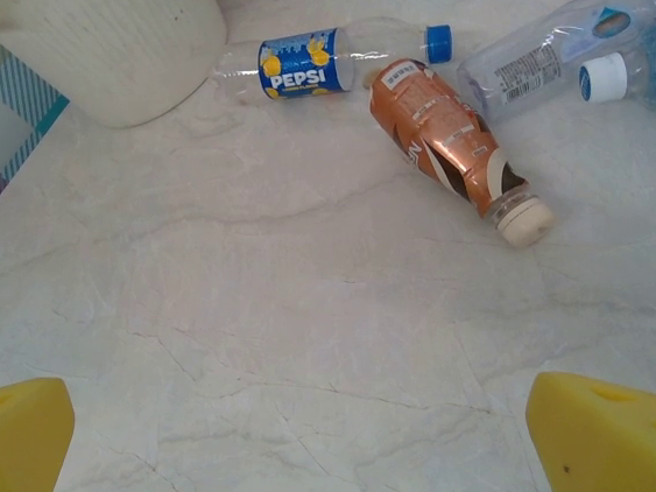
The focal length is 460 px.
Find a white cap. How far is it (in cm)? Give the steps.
Location: (602, 76)
Opposite edges: (600, 57), (606, 101)
Apparent size = sqrt((606 - 600)^2 + (101 - 57)^2) = 44 px
Real size ≈ 2.9 cm
Distance from the camera = focal length * real size / apparent size = 460 * 2.9 / 44 = 30.3 cm
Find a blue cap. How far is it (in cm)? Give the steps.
Location: (437, 35)
Opposite edges: (439, 26), (439, 62)
Apparent size = 62 - 26 = 36 px
Real size ≈ 2.9 cm
Distance from the camera = focal length * real size / apparent size = 460 * 2.9 / 36 = 37.1 cm
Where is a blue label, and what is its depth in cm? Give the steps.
Location: (297, 64)
Opposite edges: (258, 70), (335, 60)
Apparent size = sqrt((335 - 258)^2 + (70 - 60)^2) = 78 px
Real size ≈ 7.5 cm
Distance from the camera = focal length * real size / apparent size = 460 * 7.5 / 78 = 44.2 cm
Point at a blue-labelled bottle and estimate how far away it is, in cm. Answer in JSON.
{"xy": [331, 61], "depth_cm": 40.4}
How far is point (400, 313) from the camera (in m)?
0.321
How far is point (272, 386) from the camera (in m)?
0.330
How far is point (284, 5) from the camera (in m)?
0.570
